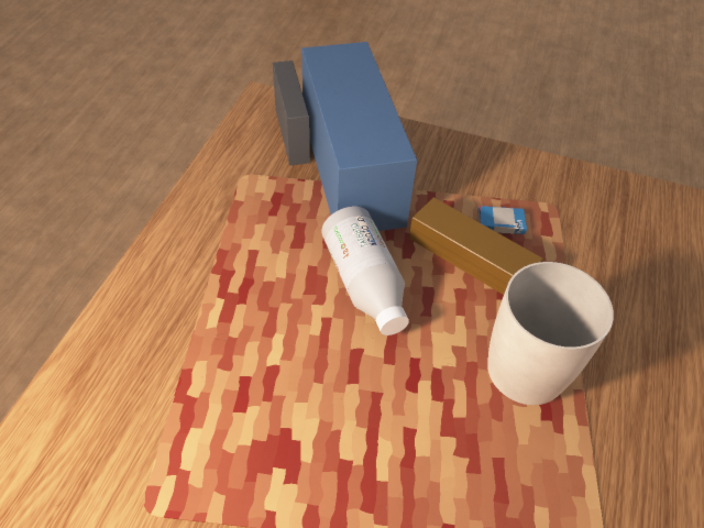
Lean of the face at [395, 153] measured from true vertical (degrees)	90 deg
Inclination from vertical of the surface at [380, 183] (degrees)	0 deg
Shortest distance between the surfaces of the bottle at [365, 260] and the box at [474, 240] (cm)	4.2 cm
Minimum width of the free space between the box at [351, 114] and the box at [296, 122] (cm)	0.8 cm
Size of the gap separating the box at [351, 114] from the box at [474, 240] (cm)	1.2 cm
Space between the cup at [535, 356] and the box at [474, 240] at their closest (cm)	3.8 cm
